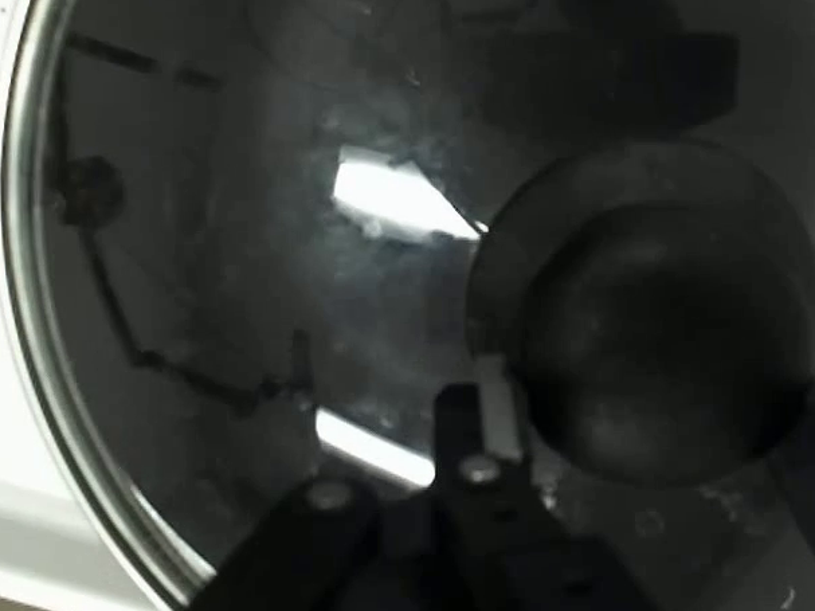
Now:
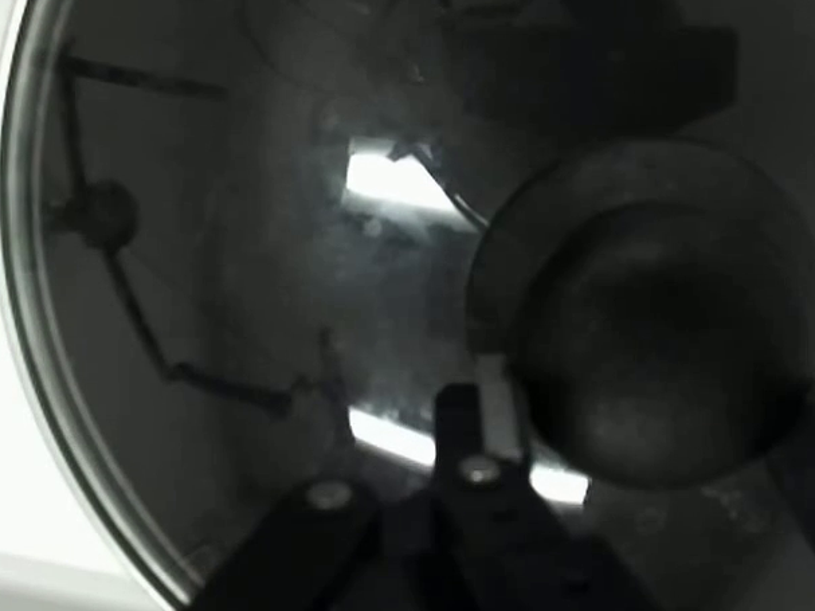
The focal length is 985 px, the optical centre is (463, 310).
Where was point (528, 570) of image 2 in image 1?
on the gripper
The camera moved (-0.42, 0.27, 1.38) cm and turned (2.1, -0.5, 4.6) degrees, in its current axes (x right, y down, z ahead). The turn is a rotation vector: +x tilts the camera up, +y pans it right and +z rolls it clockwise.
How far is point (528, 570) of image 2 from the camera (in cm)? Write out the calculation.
Match in image 1: it moves with the camera, so can't triangulate
Depth: about 9.9 cm
